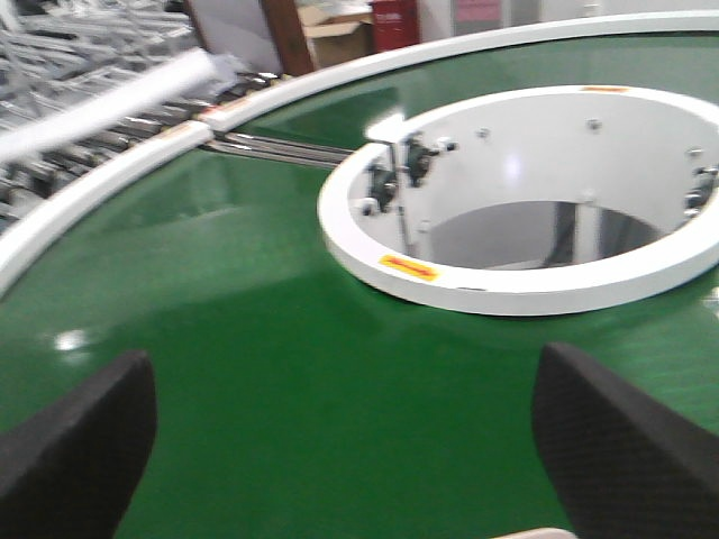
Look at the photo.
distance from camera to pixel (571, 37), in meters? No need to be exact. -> approximately 1.44 meters
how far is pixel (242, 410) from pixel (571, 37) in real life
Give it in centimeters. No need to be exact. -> approximately 132 centimeters
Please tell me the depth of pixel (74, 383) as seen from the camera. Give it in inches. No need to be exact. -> approximately 25 inches
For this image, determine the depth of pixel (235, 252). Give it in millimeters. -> approximately 828 millimeters
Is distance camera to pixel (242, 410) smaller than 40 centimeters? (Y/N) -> N
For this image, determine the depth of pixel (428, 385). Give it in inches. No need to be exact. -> approximately 21 inches
